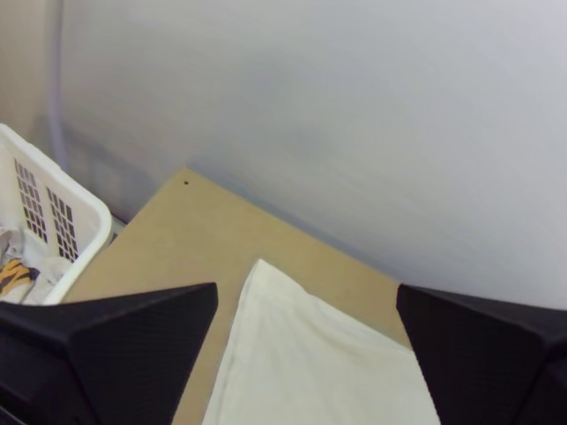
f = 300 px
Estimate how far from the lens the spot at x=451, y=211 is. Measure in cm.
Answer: 41.2 centimetres
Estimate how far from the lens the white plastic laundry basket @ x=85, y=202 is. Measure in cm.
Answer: 37.3 centimetres
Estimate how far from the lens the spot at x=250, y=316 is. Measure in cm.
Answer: 35.3 centimetres
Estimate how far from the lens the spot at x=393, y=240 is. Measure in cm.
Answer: 48.2 centimetres
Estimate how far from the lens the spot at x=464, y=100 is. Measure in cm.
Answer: 30.7 centimetres
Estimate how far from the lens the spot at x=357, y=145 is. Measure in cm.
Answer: 40.2 centimetres
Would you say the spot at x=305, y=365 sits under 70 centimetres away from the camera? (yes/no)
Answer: Yes
